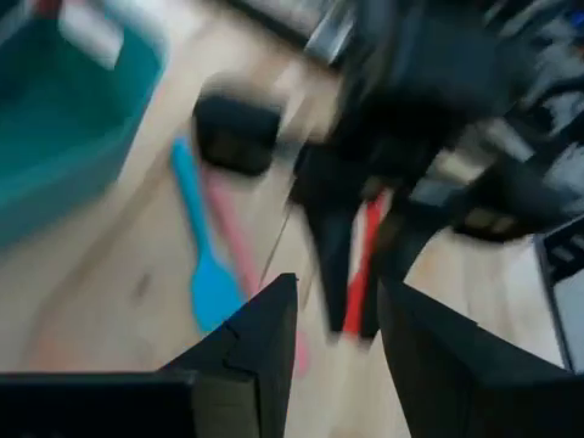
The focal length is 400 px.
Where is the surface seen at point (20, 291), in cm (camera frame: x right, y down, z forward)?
(-19.3, 5.1, 28.2)

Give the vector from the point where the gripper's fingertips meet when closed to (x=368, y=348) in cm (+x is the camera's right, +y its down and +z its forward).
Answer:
(6.2, 10.7, 27.4)

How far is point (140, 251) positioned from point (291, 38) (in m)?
0.451

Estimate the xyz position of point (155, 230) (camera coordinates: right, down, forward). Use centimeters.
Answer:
(-12.3, 1.0, 35.9)

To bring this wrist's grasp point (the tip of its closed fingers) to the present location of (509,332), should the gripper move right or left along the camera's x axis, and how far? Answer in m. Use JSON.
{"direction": "right", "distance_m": 0.254}

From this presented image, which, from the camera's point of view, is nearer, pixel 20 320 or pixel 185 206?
pixel 20 320

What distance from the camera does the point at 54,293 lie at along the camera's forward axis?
290mm

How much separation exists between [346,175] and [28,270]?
0.246m

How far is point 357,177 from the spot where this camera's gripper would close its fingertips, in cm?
11.6

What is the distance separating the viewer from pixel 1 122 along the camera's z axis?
33.8 cm

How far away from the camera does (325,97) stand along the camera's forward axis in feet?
1.928

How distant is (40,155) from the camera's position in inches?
13.43

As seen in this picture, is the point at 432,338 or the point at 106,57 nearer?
the point at 432,338

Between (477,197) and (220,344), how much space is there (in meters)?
0.195

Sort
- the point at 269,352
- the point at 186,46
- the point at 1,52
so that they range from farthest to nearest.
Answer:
1. the point at 186,46
2. the point at 1,52
3. the point at 269,352

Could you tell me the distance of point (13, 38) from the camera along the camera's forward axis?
29.8cm

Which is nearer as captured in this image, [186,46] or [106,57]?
[106,57]

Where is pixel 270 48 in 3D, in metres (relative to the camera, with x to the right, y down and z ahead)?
(-0.032, -0.261, 0.603)

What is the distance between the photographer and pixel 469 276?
0.504 metres

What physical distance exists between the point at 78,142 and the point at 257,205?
0.581ft

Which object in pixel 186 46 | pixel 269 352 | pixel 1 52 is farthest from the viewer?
pixel 186 46

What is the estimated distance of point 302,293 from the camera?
38.6 centimetres

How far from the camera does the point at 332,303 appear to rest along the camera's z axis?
20.9 cm

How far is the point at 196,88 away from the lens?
0.477m

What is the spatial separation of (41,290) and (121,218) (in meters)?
0.087

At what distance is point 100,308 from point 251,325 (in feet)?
0.870

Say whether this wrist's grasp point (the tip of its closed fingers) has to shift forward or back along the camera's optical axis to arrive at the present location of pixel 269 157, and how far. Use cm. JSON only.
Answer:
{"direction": "forward", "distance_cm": 9.8}
